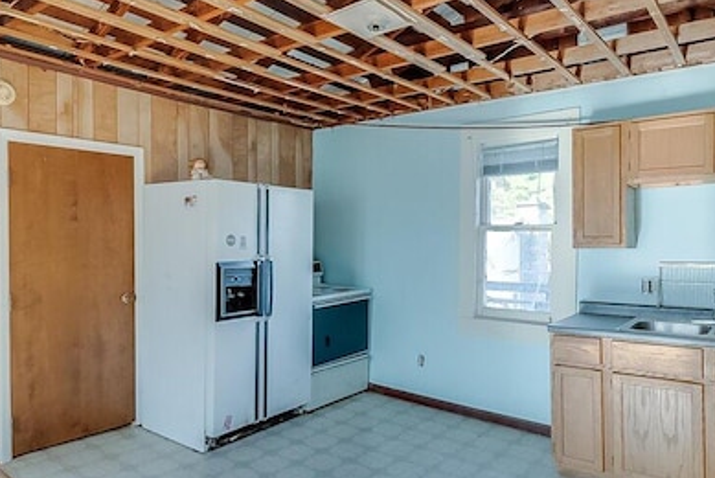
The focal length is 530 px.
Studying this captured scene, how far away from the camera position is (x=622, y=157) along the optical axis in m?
3.37

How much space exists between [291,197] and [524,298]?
6.69 ft

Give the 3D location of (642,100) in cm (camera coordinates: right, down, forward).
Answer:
(195, -94, 359)

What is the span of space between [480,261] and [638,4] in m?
2.29

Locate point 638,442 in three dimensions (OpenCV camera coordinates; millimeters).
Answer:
(1612, 1168, 2944)

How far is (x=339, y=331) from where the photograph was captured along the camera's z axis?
188 inches

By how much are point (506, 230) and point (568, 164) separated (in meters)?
0.71

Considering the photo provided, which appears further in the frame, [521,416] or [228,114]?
[228,114]

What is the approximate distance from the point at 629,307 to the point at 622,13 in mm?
1889

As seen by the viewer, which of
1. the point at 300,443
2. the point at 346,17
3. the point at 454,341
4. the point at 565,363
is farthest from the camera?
the point at 454,341

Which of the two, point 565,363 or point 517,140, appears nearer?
point 565,363

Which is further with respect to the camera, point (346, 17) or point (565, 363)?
point (565, 363)

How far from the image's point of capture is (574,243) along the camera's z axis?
3575mm

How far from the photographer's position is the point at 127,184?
13.4ft

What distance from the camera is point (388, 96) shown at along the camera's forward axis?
407 centimetres

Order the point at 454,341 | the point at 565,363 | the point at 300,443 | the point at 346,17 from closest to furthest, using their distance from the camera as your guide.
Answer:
the point at 346,17 < the point at 565,363 < the point at 300,443 < the point at 454,341

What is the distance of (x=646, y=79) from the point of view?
3575mm

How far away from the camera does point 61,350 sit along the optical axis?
3735 mm

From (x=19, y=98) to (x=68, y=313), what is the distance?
1.48m

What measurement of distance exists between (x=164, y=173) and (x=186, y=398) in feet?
5.87

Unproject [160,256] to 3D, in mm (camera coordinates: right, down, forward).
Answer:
(-1476, 139, 3996)

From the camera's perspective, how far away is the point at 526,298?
413 cm

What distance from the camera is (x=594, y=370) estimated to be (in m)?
3.09
